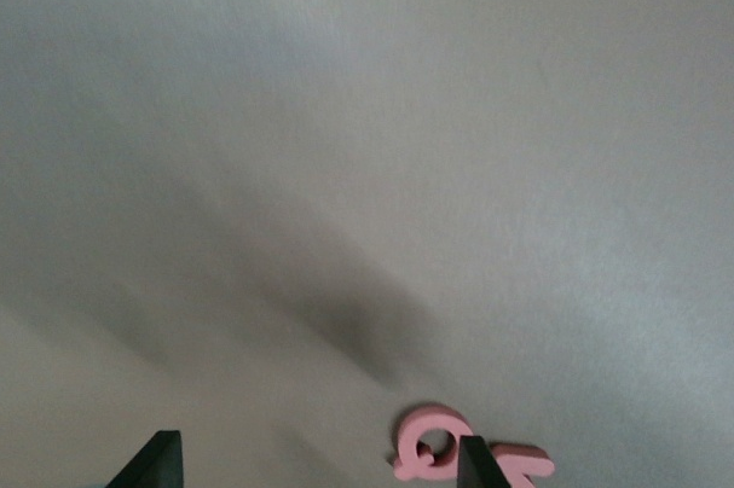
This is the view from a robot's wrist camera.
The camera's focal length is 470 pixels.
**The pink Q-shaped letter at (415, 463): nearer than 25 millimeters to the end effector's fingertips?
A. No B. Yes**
A.

